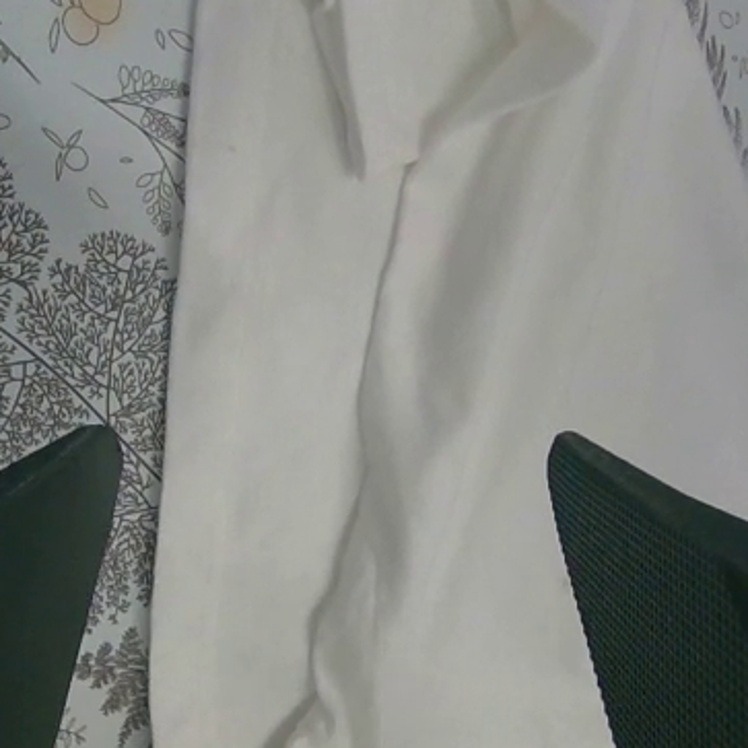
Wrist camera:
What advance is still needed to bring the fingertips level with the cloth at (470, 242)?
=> around 11.3 cm
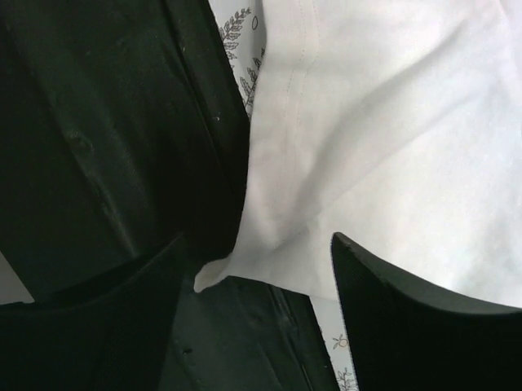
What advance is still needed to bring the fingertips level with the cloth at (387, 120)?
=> around 4.7 cm
